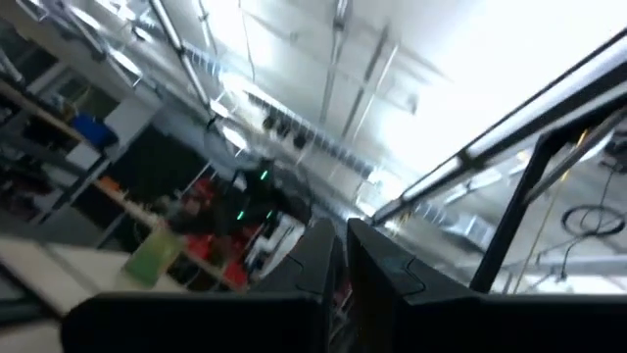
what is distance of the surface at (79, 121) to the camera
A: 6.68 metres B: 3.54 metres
B
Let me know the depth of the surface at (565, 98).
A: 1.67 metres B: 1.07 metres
B
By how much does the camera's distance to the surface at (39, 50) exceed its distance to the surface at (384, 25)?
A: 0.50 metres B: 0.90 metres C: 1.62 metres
C
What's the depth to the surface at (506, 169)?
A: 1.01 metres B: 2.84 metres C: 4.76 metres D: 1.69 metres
B
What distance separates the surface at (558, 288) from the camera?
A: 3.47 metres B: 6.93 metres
A
